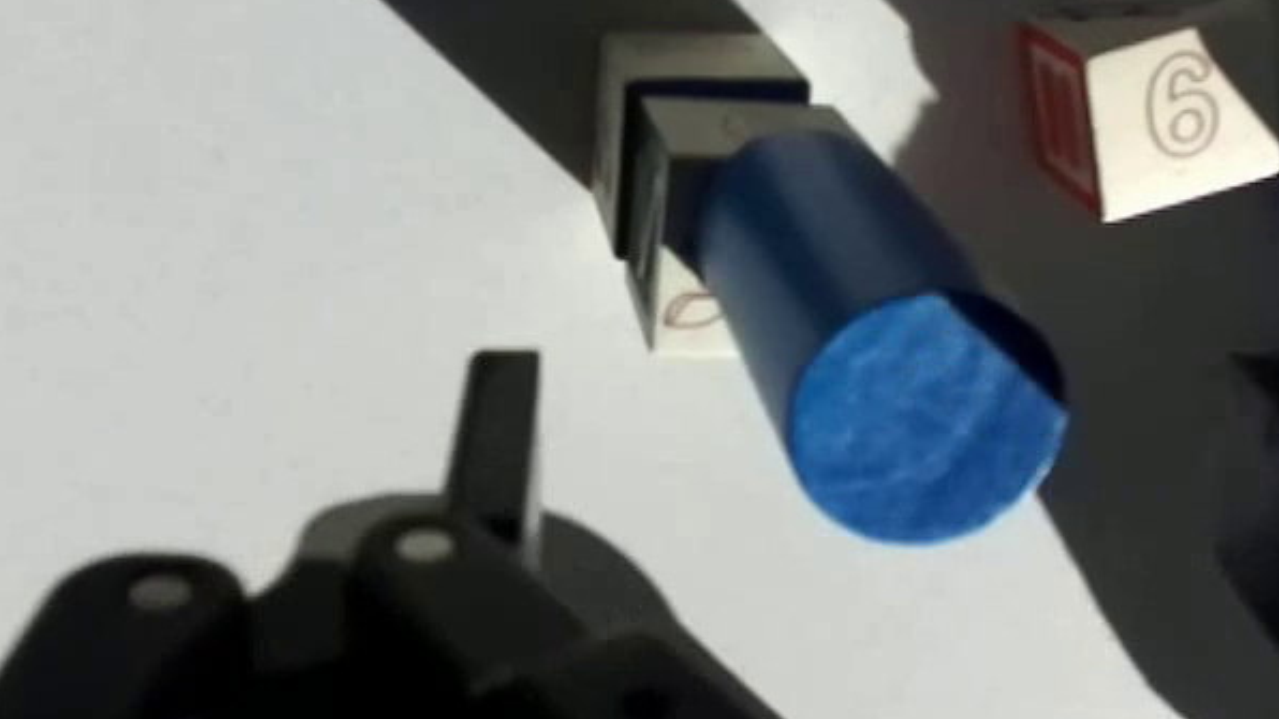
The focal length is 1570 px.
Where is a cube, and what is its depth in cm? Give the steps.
Position in the image: (1149, 82)
Endpoints: (1031, 125), (1270, 65)
Size in the image = sqrt((1270 - 1031)^2 + (125 - 65)^2) = 246 px
True size: about 3.8 cm
Depth = focal length * true size / size in the image = 1570 * 3.8 / 246 = 24.3 cm
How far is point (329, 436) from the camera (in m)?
0.286
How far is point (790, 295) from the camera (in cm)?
17.4
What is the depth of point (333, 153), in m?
0.266
